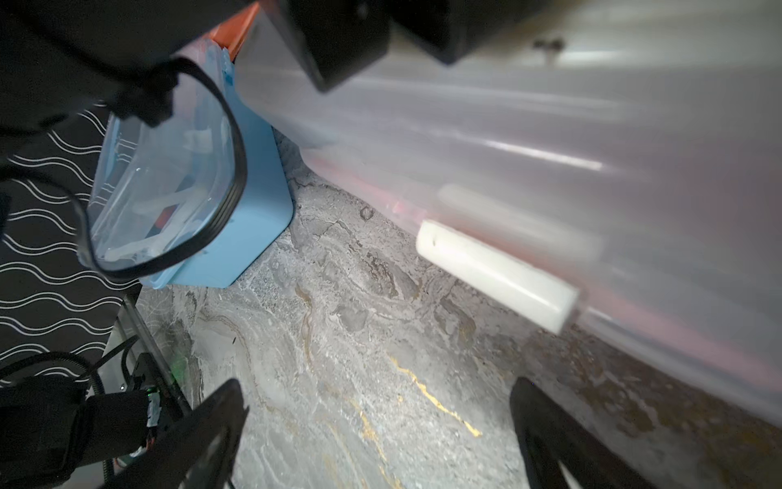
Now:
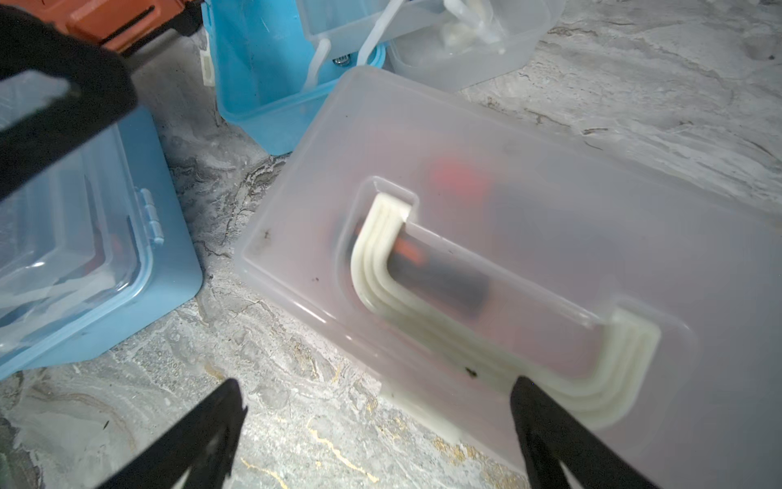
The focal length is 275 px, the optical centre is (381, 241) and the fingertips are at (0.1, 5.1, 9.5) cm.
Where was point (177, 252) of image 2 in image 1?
[267, 179]
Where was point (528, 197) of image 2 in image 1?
out of view
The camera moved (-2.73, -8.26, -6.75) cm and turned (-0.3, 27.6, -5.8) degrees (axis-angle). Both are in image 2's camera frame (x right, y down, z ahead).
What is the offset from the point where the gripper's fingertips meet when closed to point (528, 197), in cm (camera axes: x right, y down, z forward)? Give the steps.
Same point in image 1: out of view, so can't triangulate
Depth ≈ 13.3 cm
Right of the camera = (x − centre x) × depth ÷ focal length = (528 − 381) × 13.3 ÷ 275 = 7.1 cm
Down from the camera = (y − centre y) × depth ÷ focal length = (197 − 241) × 13.3 ÷ 275 = -2.1 cm
Offset = (right, down, depth) − fingertips = (7.1, -2.1, 13.3) − (0.1, 5.1, 9.5) = (7.0, -7.2, 3.8) cm
Is that point where the fingertips would close? no
